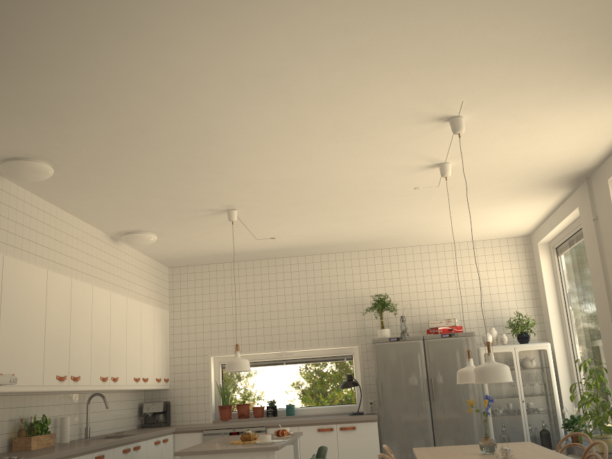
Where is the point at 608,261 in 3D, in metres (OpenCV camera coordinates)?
(2.53, 0.27, 5.14)

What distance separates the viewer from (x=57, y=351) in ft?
16.4

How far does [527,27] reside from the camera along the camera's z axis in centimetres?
301

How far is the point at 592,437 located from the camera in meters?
5.53

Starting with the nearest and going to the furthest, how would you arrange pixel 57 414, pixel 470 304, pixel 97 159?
pixel 97 159, pixel 57 414, pixel 470 304

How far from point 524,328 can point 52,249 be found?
16.4 ft

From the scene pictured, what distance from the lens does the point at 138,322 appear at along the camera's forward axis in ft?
22.3

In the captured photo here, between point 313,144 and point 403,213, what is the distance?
215cm

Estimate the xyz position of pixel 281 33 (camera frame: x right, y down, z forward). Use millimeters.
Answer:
(-118, -929, 2928)

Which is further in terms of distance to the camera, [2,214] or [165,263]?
[165,263]

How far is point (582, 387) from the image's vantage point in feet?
21.7

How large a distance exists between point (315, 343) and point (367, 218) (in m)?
2.02

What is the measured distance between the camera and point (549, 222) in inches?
263

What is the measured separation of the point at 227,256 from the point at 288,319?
109cm

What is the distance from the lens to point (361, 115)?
386cm

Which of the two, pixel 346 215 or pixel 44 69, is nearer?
pixel 44 69

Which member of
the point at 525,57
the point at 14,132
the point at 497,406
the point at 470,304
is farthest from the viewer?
the point at 470,304

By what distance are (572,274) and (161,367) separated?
481cm

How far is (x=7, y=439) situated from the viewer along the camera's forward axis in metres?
4.78

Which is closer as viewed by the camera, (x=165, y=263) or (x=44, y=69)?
(x=44, y=69)

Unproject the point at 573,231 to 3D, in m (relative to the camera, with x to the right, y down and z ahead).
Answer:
(2.78, 0.03, 6.39)

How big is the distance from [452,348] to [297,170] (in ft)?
10.4

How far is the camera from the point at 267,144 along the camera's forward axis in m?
4.22
